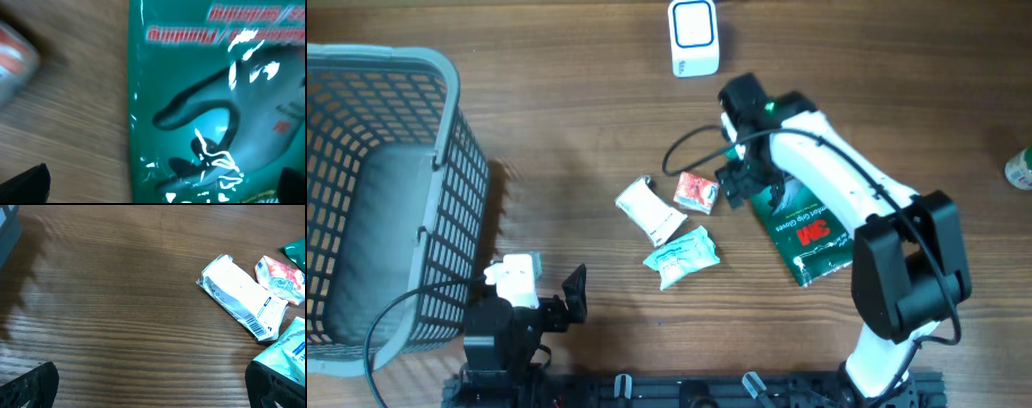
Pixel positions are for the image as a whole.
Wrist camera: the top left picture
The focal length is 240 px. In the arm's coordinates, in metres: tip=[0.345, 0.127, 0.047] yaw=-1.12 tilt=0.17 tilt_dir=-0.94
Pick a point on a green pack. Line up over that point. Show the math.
Green pack: at (246, 92)
Going straight down, the gripper lands at: (151, 124)
Gap right in the picture ≈ 0.048 m
Gap up in the picture ≈ 0.021 m
Picture right, in the arm's axes = (cos(yaw), sin(yaw)) = (cos(-1.12), sin(-1.12)) = (0.436, -0.900)
Picture up, in the arm's axes = (-sin(yaw), cos(yaw)) = (0.900, 0.436)
Move = gap right × picture right + gap up × picture up = 0.048 × (0.436, -0.900) + 0.021 × (0.900, 0.436) = (0.040, -0.034) m
Target = tip + move = (0.345, 0.127) + (0.040, -0.034) = (0.385, 0.093) m
Distance to move = √(0.040² + (-0.034)²) = 0.052 m
Lined up already (within 0.02 m)? 0.052 ≥ 0.02, so no
